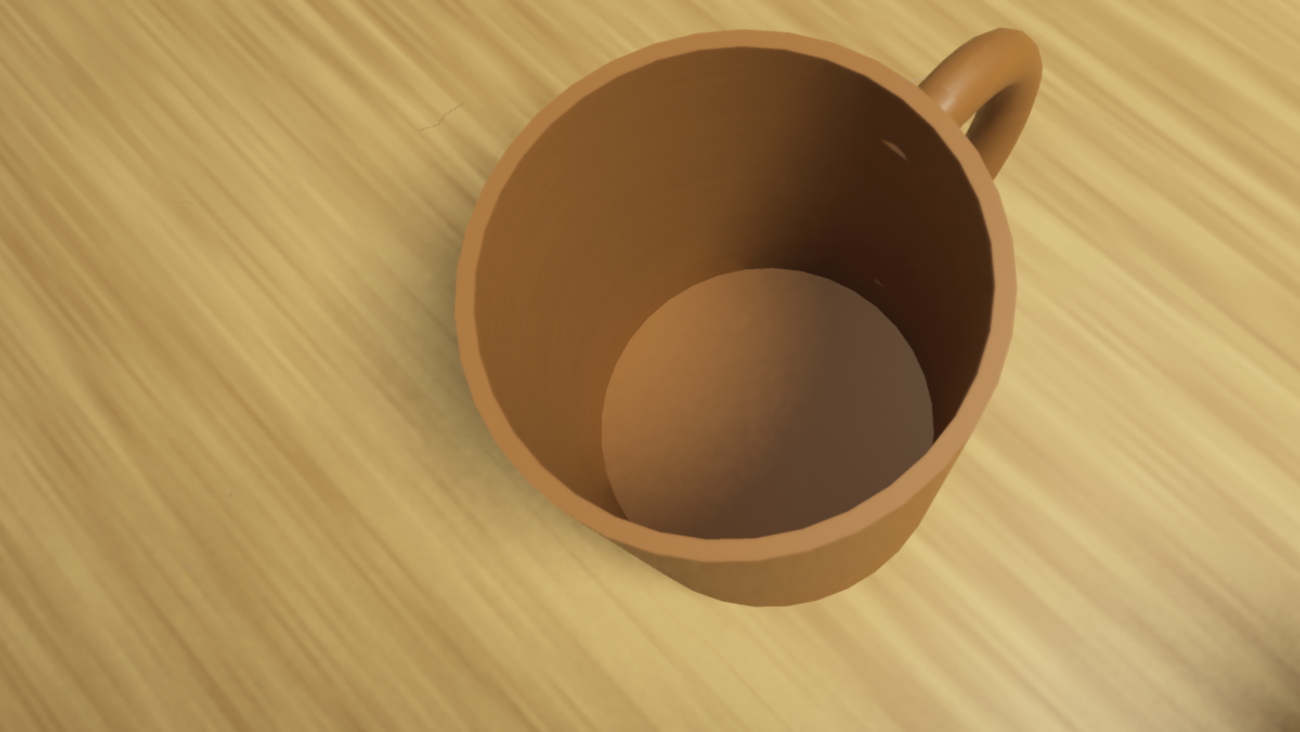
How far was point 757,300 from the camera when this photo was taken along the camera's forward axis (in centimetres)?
26.7

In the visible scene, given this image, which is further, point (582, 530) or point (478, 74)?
point (478, 74)

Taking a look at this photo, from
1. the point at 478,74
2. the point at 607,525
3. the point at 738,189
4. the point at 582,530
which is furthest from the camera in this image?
the point at 478,74

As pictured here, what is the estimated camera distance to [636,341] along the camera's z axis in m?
0.27

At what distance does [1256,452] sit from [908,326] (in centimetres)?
8.0

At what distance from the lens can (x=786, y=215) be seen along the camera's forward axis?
236 mm

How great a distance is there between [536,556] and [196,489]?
90 mm

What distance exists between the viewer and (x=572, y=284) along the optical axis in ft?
0.72

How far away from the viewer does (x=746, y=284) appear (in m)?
0.27

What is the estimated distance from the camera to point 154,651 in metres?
0.27

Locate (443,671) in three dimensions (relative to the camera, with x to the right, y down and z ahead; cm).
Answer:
(-4.8, 7.0, 25.9)

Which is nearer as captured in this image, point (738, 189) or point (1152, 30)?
point (738, 189)

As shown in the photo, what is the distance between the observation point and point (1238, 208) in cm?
25.9

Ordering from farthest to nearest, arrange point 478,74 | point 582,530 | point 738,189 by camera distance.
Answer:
point 478,74 > point 582,530 > point 738,189

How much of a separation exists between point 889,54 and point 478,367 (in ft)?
0.54

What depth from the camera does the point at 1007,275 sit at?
15.8 cm

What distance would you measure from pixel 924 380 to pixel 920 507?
7.7cm

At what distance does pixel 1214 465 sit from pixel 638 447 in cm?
12.7

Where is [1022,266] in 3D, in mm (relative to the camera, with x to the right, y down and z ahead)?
(88, -23, 264)

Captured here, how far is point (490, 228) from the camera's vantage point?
0.17 m

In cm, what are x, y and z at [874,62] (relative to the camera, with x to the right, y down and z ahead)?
(3.4, -4.6, 17.0)

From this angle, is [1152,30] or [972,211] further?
[1152,30]
